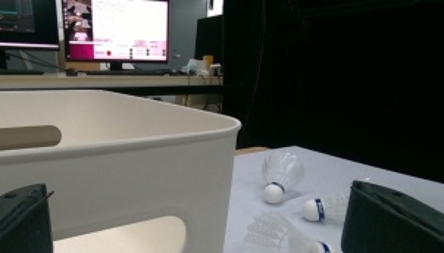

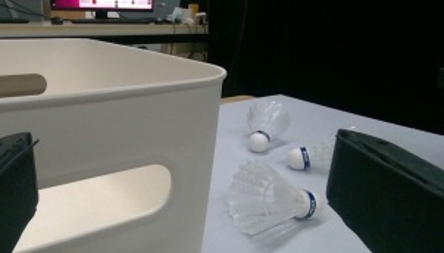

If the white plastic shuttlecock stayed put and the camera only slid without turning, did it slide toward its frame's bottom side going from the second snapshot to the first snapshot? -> no
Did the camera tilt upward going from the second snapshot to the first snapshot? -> yes
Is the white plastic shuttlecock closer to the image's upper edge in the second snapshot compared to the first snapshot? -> yes
